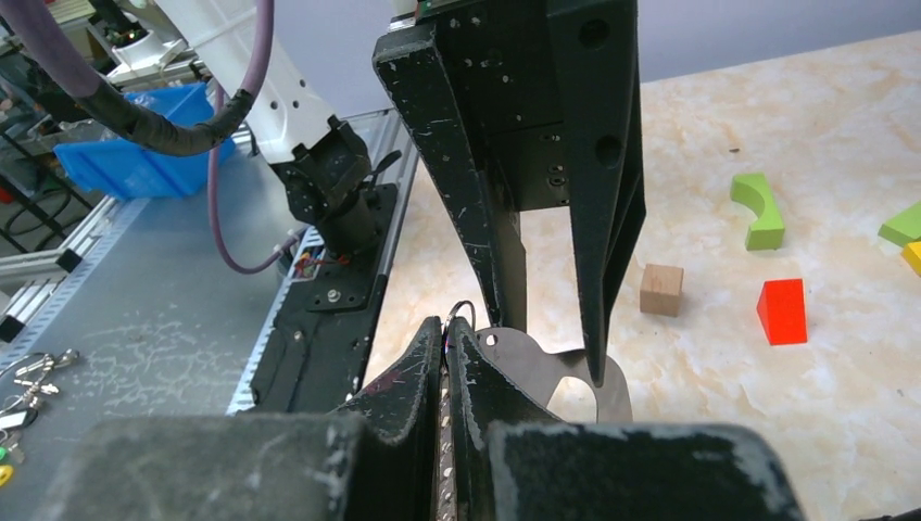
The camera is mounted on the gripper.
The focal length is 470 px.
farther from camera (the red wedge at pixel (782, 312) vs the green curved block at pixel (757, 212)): the green curved block
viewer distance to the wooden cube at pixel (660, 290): 37.4 cm
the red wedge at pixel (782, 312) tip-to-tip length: 4.9 cm
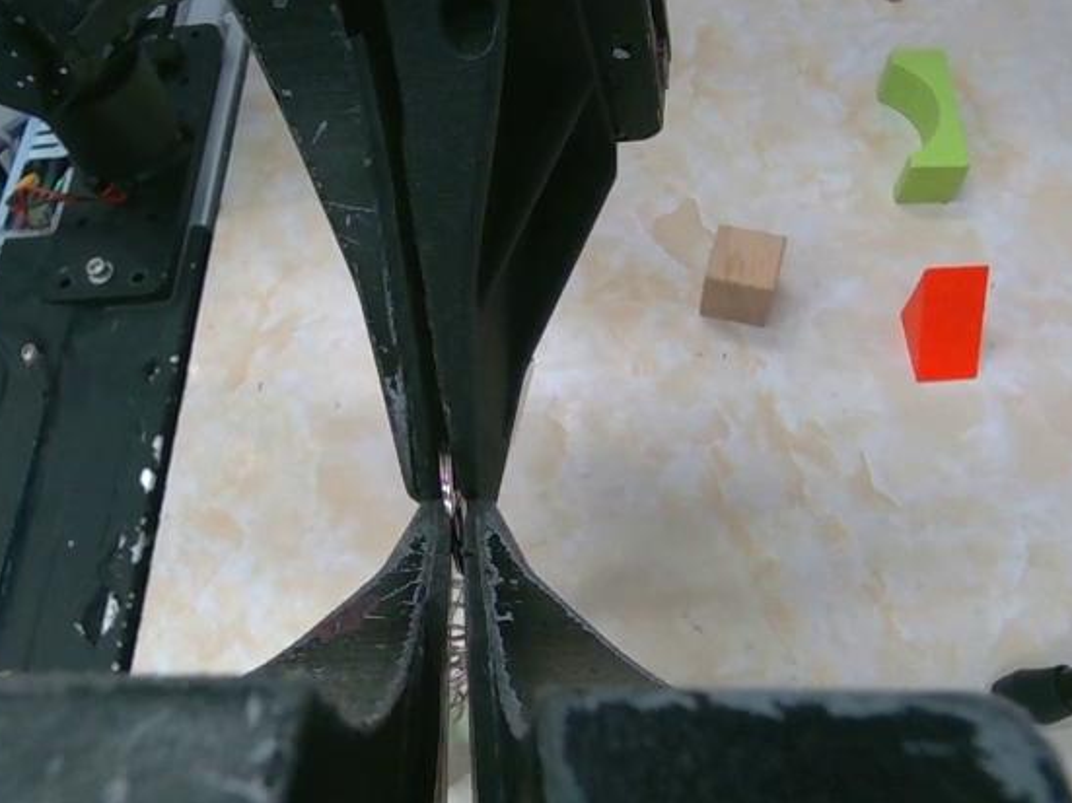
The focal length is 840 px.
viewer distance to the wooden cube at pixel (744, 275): 36.0 cm
